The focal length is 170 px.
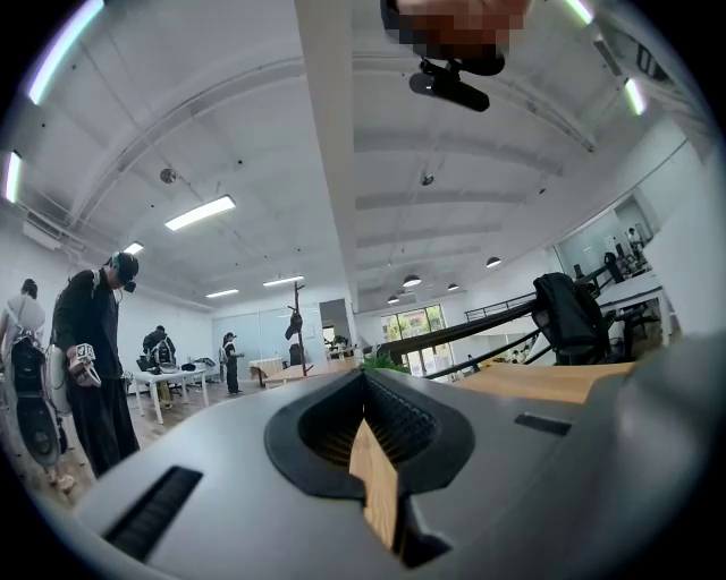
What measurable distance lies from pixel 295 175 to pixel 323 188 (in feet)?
1.74

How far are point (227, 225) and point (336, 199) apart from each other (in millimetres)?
2763

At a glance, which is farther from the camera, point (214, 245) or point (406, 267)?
point (406, 267)

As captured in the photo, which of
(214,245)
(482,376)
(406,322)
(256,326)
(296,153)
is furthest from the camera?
(406,322)

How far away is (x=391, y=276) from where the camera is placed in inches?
233.21

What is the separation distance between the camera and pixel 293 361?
445.5 cm

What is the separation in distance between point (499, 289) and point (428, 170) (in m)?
5.15

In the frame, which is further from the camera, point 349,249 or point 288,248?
point 288,248

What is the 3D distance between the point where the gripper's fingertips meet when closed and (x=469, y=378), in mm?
817

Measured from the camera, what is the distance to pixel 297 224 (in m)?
3.27

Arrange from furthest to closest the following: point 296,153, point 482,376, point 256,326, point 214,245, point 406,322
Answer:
point 406,322 → point 256,326 → point 214,245 → point 296,153 → point 482,376

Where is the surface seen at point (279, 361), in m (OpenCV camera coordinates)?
(-2.272, 2.094, 4.367)

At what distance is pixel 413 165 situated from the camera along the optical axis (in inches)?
93.60

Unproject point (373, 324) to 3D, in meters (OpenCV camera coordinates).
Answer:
(0.474, 1.270, 5.854)

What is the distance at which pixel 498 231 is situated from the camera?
4604mm

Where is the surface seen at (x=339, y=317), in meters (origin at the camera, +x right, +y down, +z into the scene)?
(-0.609, 0.890, 5.052)

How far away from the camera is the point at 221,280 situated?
15.205 ft

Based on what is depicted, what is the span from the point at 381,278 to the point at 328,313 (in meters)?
2.18

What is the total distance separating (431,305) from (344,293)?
10.718 ft

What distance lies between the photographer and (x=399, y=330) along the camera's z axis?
571.4 cm

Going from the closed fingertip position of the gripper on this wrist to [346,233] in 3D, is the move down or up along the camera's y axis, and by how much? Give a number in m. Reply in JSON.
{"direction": "up", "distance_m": 0.643}

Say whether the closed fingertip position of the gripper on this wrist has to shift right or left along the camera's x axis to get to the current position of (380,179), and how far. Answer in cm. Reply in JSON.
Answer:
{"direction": "right", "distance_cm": 33.6}

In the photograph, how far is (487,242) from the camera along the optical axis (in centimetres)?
527.7

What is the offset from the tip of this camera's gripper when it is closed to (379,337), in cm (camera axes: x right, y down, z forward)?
(65.8, 163.8, 564.1)

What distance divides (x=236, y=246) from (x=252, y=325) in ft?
8.37

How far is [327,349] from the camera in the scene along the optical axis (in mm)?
4728

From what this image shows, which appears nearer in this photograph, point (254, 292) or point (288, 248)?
point (288, 248)
